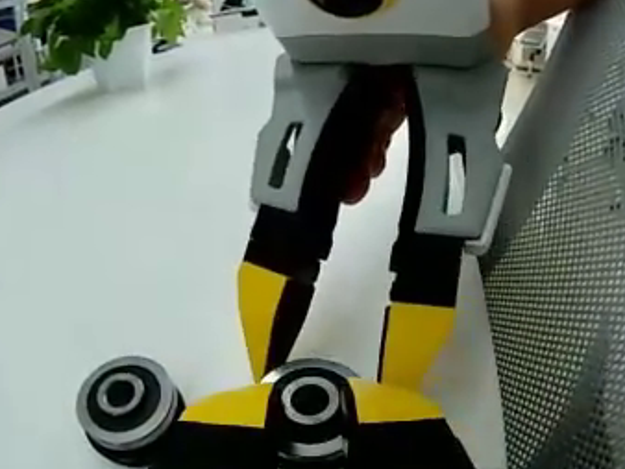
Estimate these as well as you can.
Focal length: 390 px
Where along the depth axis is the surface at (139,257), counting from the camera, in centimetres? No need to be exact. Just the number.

23

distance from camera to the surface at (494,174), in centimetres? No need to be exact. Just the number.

12

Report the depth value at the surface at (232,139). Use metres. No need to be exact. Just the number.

0.39

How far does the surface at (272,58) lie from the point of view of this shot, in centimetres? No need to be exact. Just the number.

85

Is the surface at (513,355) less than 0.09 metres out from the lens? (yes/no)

no

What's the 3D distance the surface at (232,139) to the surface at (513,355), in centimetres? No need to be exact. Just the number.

33

